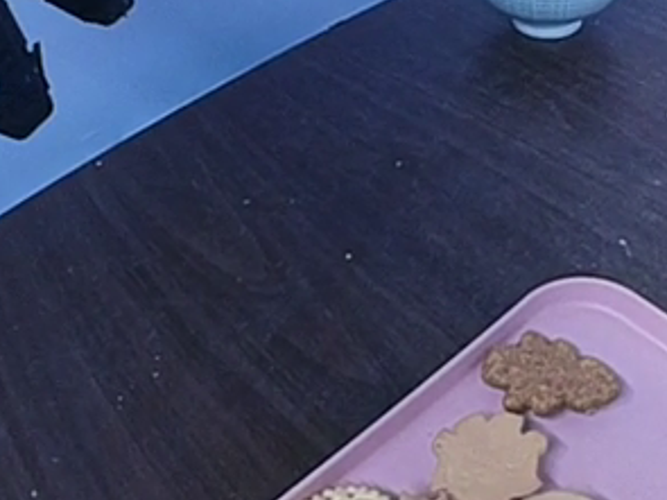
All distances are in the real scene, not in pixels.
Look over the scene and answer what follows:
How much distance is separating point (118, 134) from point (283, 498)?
34.5cm

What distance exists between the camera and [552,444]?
0.940 feet

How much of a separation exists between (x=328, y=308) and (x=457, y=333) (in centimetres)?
6.2

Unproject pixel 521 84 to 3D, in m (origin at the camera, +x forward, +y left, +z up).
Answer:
(0.455, -0.115, 0.102)

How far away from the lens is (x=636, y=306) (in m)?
0.32

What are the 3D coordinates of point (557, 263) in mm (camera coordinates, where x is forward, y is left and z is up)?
(354, -106, -7)

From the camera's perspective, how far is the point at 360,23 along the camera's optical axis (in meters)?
0.53

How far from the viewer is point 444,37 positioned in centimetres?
50.4

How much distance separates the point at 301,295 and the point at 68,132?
0.825 ft

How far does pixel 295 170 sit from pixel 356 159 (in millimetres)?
35

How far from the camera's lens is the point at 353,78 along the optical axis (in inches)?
19.14

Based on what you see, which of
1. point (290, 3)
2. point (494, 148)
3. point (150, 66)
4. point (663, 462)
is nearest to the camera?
point (663, 462)

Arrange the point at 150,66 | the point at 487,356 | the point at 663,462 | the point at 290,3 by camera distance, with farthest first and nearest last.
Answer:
the point at 290,3 > the point at 150,66 > the point at 487,356 > the point at 663,462

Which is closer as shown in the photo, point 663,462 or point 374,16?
point 663,462

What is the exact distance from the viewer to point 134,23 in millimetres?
506

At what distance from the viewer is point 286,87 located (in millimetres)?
491

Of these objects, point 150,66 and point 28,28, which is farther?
point 150,66

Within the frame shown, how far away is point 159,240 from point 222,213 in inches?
1.48

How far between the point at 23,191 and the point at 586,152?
1.233 ft

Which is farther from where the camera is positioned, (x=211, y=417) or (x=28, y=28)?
(x=28, y=28)

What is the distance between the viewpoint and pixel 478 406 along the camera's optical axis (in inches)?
11.97

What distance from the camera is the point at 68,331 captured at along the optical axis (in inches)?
14.79

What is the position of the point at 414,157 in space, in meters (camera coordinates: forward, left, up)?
(0.423, -0.045, 0.051)
